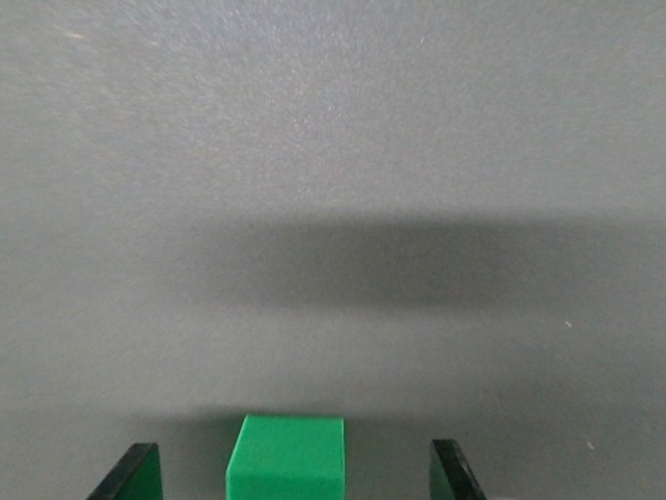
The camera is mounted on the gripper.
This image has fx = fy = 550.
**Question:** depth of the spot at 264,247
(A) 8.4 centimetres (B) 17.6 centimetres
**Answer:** B

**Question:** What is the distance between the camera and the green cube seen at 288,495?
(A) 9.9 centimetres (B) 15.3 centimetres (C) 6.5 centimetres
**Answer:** B

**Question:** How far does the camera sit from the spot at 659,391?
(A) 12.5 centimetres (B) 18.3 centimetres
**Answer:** B

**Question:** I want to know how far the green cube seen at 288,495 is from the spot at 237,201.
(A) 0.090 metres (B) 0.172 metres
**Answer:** A

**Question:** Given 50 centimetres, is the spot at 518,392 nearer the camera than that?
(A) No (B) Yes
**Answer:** B

